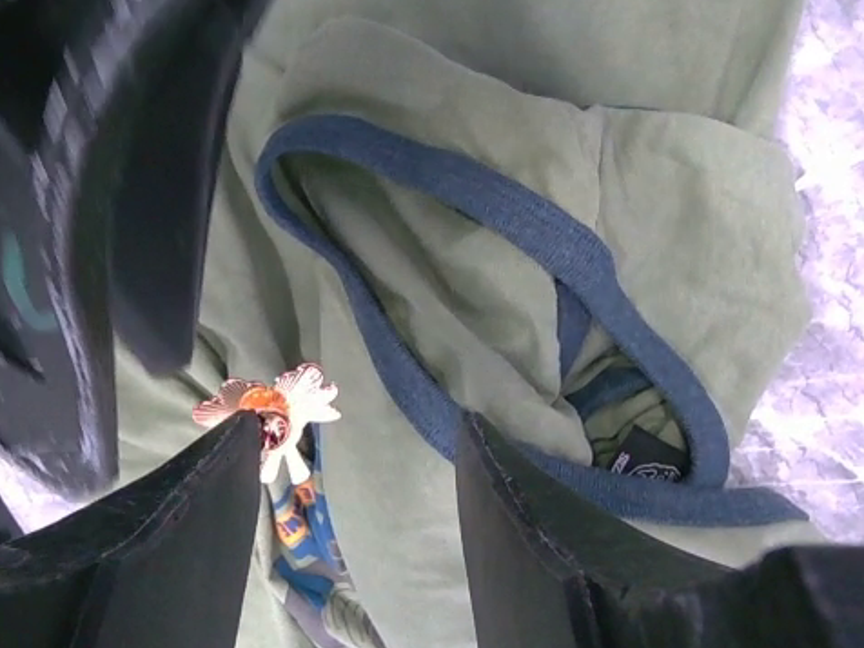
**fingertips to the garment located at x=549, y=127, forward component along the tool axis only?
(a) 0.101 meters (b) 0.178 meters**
(a) 0.101 meters

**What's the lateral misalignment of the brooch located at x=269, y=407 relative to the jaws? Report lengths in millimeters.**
left by 18 millimeters

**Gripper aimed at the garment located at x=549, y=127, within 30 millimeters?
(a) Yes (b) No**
(b) No

